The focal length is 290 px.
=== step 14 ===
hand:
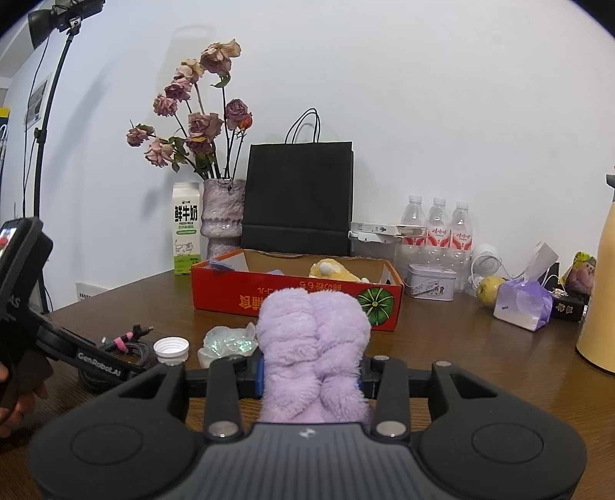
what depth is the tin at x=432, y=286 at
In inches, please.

roughly 22.9 inches

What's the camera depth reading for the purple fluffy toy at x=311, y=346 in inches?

roughly 4.3 inches

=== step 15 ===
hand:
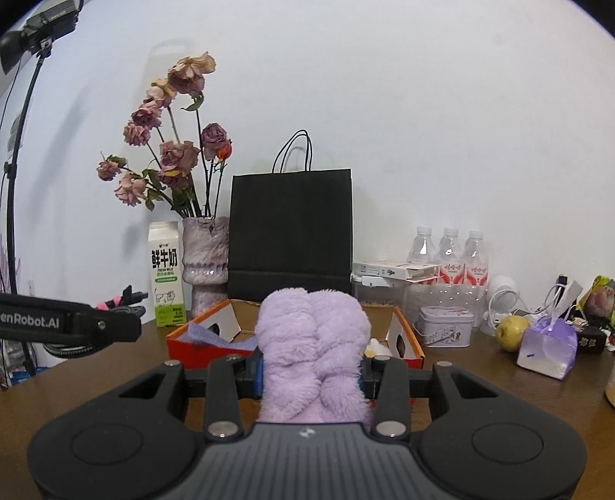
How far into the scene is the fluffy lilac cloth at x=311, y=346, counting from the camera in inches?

roughly 4.3 inches

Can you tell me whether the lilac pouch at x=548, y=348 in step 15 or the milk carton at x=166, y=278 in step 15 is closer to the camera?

the lilac pouch

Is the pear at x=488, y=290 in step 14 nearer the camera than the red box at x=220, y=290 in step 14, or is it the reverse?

the red box

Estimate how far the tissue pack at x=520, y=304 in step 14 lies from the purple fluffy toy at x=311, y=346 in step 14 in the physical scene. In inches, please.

roughly 19.9 inches

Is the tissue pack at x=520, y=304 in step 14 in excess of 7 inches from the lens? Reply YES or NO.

YES

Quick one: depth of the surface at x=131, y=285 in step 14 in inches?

roughly 22.2 inches

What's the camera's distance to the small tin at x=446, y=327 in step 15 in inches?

roughly 19.4 inches

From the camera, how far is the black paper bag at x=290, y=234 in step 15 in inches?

roughly 21.9 inches

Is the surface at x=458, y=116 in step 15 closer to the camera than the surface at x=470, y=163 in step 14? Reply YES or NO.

YES

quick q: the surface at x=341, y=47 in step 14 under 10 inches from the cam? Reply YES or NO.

NO

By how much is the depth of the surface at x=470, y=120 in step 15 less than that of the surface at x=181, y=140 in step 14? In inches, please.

4.8 inches

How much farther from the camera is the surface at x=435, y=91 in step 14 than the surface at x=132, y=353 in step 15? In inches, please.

6.3 inches

